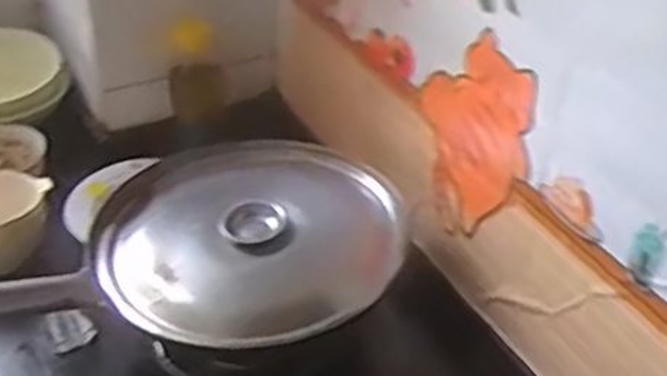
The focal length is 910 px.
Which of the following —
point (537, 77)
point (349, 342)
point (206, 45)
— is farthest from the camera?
point (206, 45)

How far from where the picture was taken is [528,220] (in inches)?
37.91

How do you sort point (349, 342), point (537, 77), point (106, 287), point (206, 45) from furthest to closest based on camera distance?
point (206, 45)
point (349, 342)
point (106, 287)
point (537, 77)

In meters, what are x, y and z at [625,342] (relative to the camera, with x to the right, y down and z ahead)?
(0.278, 0.147, 0.854)

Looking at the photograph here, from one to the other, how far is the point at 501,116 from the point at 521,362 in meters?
0.275

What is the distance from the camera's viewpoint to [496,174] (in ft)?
3.262

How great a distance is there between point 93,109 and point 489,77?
63.4 cm

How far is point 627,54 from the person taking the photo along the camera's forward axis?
0.754 metres

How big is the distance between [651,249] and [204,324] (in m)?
0.470

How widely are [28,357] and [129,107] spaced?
423 mm

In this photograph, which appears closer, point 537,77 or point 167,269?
point 537,77

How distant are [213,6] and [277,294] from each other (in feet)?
1.733

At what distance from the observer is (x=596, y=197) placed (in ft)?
2.785

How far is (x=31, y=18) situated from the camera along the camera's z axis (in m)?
1.452

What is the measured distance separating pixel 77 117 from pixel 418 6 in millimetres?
603

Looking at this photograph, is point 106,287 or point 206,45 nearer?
point 106,287

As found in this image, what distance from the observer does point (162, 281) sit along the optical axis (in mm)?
998

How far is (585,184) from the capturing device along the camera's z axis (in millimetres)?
858

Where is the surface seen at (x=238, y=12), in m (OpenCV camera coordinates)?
(-0.139, -0.256, 1.340)

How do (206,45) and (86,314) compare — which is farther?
(206,45)

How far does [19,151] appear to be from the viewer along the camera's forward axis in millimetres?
1304

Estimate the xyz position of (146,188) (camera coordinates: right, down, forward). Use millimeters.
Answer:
(-223, 1, 1103)

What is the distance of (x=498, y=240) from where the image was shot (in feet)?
3.350
